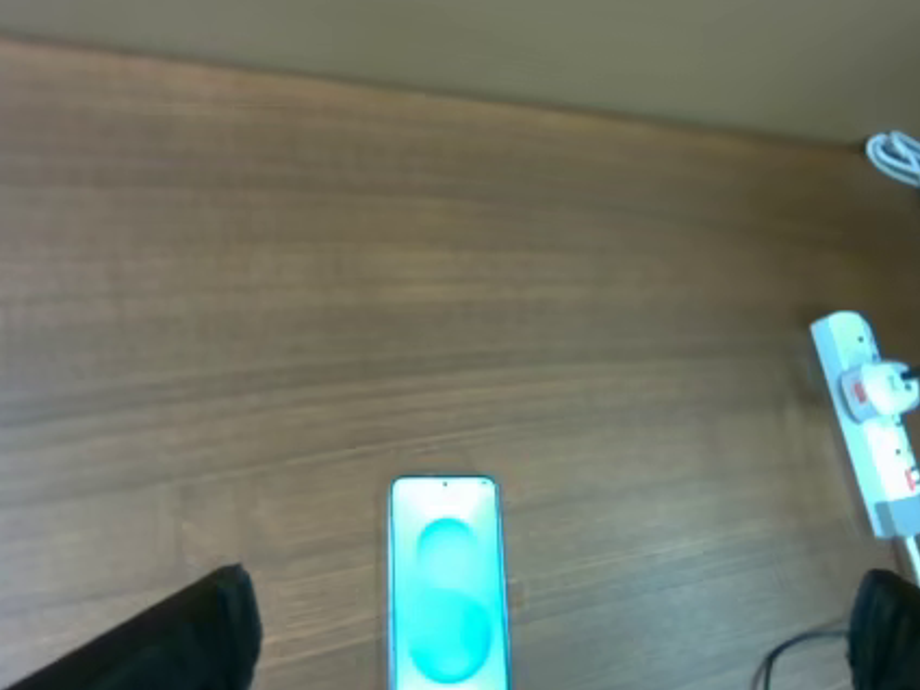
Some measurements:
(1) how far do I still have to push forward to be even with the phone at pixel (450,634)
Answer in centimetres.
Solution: 22.7 centimetres
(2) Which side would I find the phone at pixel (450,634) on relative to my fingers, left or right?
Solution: Left
